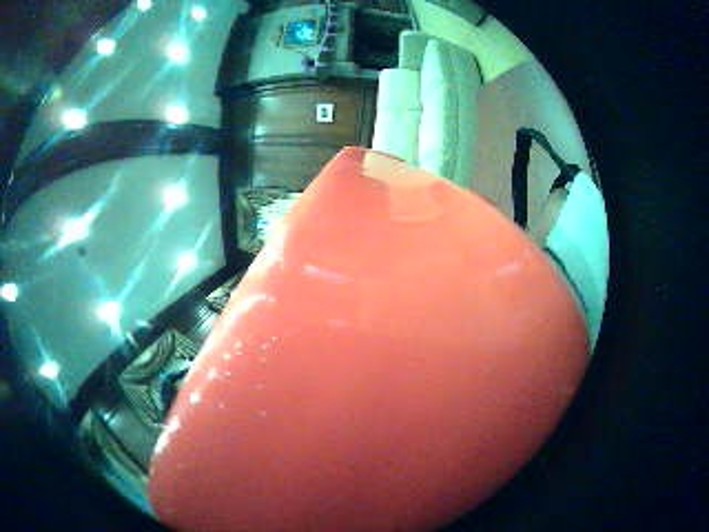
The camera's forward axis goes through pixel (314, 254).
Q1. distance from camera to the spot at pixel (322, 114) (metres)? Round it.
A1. 2.7 m.

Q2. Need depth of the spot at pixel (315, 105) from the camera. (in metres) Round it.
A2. 2.7 m.

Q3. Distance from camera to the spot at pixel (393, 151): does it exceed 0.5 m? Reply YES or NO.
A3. YES.

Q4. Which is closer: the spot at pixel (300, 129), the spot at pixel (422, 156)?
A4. The spot at pixel (422, 156).

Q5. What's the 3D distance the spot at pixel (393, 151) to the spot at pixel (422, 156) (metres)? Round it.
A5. 0.3 m.

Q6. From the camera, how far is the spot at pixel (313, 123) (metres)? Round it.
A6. 2.8 m.

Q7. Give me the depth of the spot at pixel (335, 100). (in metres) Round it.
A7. 2.5 m.

